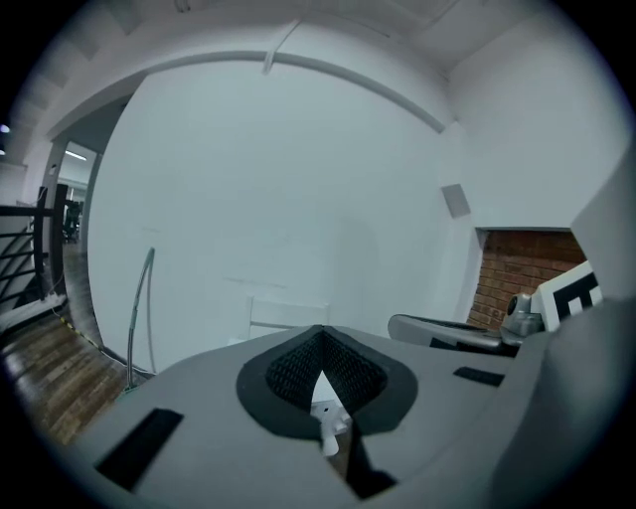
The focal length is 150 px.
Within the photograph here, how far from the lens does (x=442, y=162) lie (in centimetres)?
75.6

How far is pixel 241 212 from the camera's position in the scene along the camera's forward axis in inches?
21.67

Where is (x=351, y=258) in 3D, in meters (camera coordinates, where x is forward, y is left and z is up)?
(0.668, -0.144, -0.029)

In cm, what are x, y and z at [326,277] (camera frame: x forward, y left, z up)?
(65.1, -3.0, -11.1)

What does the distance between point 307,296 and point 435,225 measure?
0.854 metres

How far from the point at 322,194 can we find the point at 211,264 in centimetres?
55.3

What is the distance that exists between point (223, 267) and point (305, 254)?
0.349 m

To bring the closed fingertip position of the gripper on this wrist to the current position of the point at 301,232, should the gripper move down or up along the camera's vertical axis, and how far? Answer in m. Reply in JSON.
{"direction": "up", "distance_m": 0.138}

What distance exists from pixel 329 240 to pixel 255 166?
0.438 meters

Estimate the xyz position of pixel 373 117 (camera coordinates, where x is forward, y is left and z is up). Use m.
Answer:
(0.627, -0.291, 0.734)

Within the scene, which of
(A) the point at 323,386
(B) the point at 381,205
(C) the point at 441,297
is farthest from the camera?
(C) the point at 441,297

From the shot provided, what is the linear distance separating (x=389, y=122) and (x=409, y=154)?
0.722 ft

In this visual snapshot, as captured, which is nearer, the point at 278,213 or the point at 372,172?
the point at 278,213

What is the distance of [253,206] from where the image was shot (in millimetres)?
558

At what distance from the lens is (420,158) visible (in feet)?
2.351

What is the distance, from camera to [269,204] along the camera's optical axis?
0.571 meters

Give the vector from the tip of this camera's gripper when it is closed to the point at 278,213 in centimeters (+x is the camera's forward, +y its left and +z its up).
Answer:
(47.3, 17.2, 21.2)

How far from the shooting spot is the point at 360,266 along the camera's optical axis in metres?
0.682

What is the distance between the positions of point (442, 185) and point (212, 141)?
1.286 meters

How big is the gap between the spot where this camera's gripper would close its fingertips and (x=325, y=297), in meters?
0.568

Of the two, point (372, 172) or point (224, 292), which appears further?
point (372, 172)

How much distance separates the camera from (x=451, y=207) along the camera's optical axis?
2.563ft

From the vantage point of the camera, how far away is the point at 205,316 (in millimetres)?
547

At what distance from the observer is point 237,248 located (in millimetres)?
560

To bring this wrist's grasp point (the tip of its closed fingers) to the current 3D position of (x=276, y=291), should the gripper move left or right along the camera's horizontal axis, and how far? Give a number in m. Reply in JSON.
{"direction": "left", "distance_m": 0.188}

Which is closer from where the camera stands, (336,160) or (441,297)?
(336,160)

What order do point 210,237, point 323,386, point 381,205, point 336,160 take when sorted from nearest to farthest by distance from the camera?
point 323,386 → point 210,237 → point 336,160 → point 381,205
